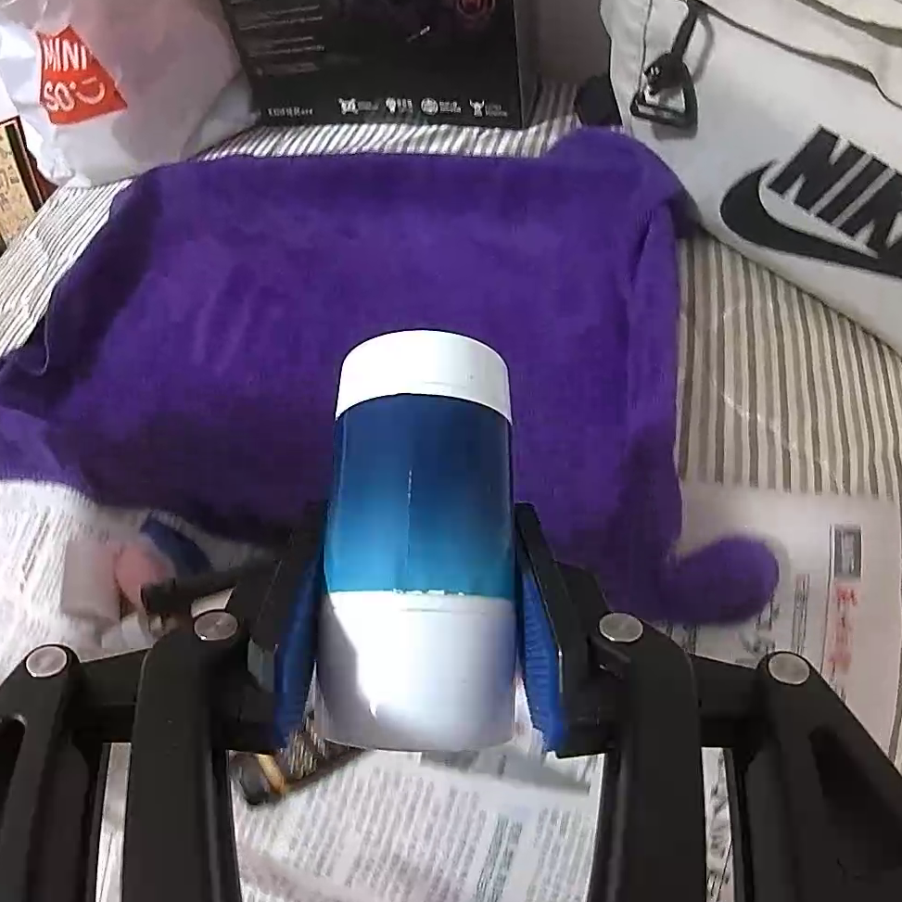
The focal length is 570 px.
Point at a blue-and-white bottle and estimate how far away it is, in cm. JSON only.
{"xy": [422, 532], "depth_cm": 8.8}
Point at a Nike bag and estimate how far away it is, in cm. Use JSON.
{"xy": [862, 133], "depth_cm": 17.1}
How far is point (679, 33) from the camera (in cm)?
21.2
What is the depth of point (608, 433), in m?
0.221
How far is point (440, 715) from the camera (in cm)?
7.5
